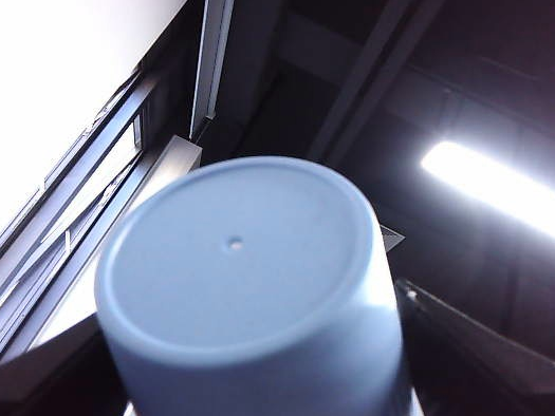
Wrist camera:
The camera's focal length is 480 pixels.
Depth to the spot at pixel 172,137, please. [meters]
It's about 3.181 meters away.
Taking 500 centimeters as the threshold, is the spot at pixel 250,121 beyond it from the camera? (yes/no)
no
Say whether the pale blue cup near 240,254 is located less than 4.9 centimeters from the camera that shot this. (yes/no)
no
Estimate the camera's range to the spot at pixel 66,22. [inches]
Looks like 48.9 inches.
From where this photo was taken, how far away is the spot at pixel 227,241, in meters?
The spot at pixel 227,241 sits about 0.094 meters away.
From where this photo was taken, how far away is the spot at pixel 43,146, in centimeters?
148.2 centimeters or so.
